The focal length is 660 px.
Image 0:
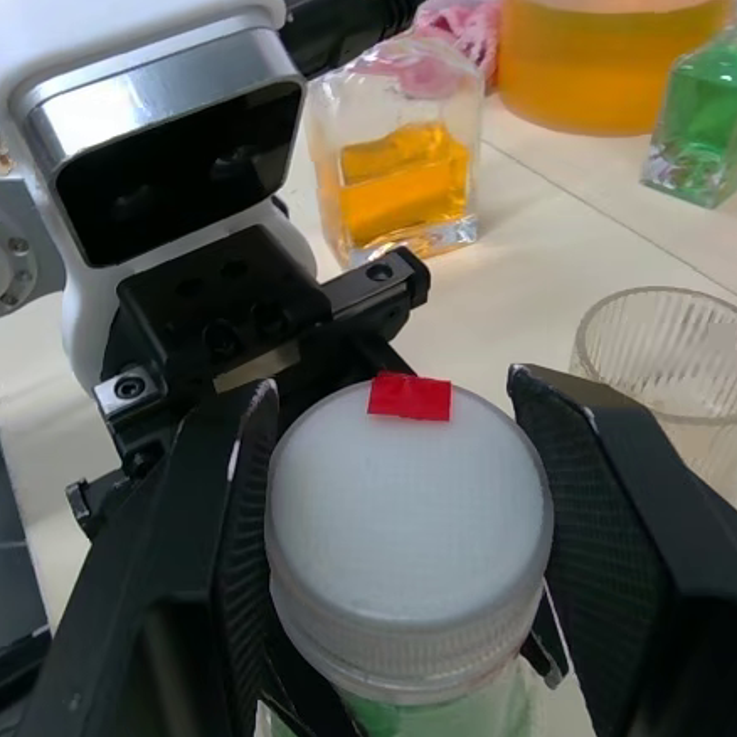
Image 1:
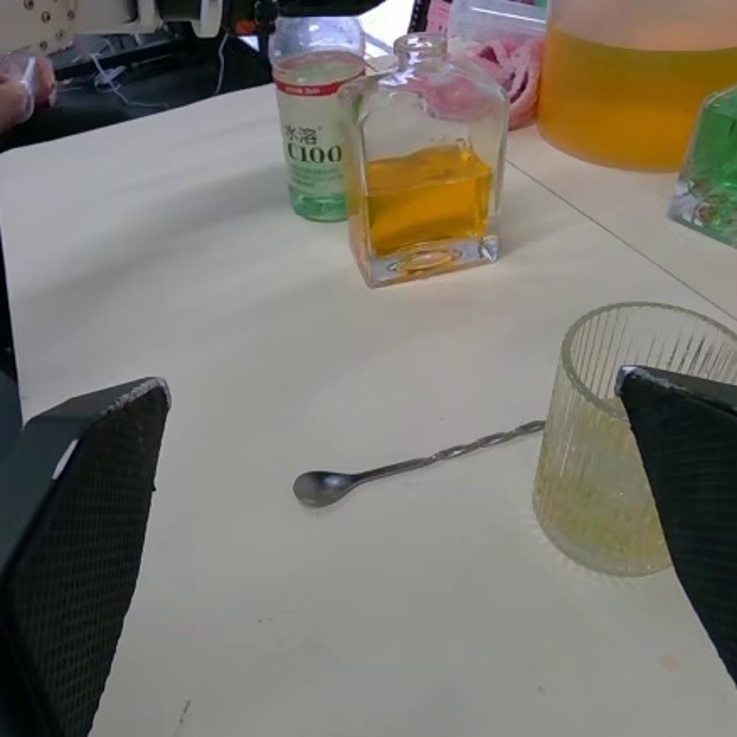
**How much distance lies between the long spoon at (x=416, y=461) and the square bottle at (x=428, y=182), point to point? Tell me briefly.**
~0.167 m

